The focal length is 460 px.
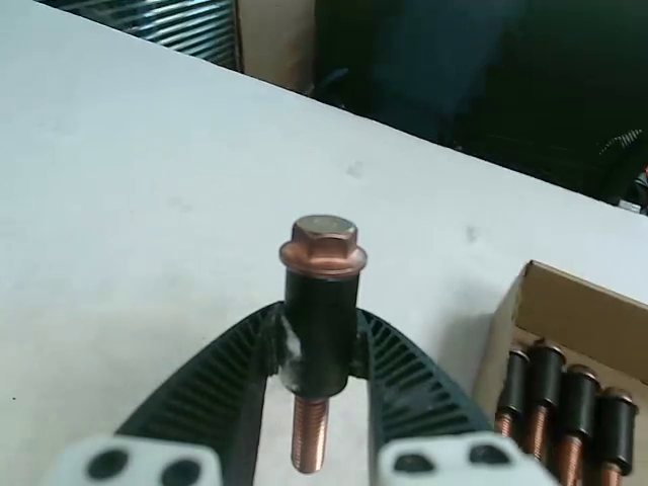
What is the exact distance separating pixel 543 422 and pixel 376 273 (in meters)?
0.127

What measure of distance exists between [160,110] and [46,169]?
0.396ft

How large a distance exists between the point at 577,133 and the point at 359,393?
1.680 feet

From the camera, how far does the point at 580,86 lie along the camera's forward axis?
1.737ft

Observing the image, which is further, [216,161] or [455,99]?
[455,99]

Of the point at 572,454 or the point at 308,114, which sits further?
the point at 308,114

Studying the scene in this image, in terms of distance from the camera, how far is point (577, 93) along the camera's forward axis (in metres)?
0.539

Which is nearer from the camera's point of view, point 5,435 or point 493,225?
point 5,435

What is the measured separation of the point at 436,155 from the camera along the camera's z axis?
0.436m

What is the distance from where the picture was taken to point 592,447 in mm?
226

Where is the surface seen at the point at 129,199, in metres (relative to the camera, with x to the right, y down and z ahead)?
(-0.143, -0.030, 0.321)

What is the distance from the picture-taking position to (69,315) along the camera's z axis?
245 millimetres

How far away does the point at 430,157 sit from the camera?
430mm

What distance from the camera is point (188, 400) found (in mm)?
92

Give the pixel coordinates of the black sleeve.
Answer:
(321, 305)

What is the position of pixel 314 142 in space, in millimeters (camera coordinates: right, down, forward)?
(-18, -93, 418)

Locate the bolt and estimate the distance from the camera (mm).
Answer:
[324, 244], 110 mm

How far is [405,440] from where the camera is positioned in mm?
82

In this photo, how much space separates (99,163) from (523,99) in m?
0.474
